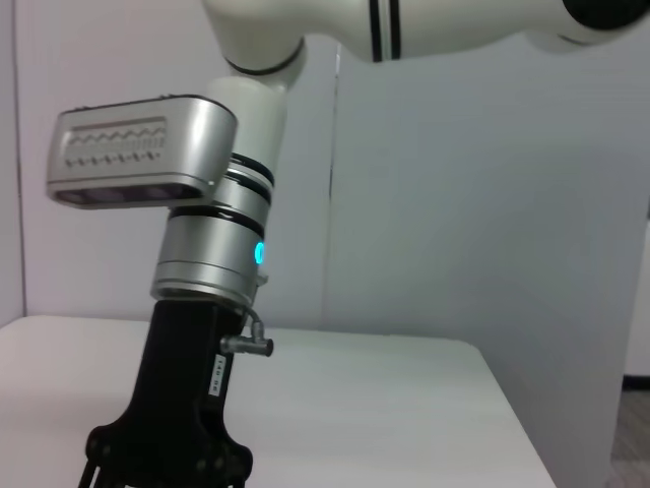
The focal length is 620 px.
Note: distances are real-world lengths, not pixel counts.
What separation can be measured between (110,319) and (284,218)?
259mm

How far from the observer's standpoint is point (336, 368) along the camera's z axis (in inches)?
26.30

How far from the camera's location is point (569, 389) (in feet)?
2.690

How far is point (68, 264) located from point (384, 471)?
0.508 m

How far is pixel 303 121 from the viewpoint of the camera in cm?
76.1

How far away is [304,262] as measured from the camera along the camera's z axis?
0.799 metres

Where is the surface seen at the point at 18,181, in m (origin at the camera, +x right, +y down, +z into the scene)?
(-0.365, -0.080, 0.761)

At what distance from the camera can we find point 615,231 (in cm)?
77.7

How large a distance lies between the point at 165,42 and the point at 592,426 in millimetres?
733

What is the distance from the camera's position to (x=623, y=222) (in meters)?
0.775

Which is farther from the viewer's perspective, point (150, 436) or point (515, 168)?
point (515, 168)

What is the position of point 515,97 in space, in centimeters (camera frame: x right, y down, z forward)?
(23.6, -18.0, 74.6)

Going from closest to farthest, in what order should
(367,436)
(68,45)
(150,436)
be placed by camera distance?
1. (150,436)
2. (367,436)
3. (68,45)

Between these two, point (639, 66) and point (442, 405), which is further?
point (639, 66)

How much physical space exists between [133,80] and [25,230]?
9.13 inches

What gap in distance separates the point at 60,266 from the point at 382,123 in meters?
0.443

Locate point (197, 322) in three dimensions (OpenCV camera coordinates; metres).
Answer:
(-0.062, 0.039, 0.317)

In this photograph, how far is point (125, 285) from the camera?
2.619ft

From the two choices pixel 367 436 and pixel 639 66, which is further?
pixel 639 66

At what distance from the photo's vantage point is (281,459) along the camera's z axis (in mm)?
484

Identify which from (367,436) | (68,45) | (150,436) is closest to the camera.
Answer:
(150,436)

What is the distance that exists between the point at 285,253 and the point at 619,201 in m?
0.418

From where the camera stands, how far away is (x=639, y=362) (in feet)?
5.847
